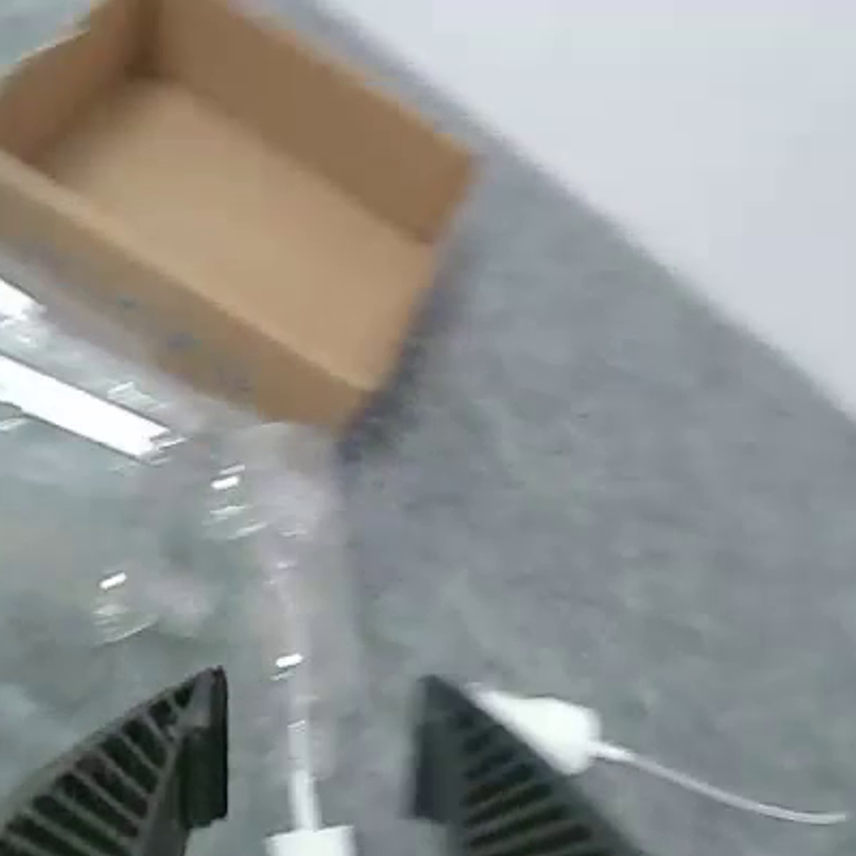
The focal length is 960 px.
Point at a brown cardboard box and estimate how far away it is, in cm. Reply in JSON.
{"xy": [174, 157], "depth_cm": 44.3}
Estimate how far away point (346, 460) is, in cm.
37.7
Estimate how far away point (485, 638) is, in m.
0.368
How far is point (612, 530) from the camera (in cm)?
42.5
